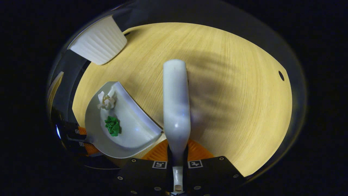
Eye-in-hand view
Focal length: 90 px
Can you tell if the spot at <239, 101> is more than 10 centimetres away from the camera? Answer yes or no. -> Yes
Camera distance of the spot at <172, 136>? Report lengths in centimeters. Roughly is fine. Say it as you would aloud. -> Ten centimetres
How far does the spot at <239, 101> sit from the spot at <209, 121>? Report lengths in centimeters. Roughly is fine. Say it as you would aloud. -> Nine centimetres
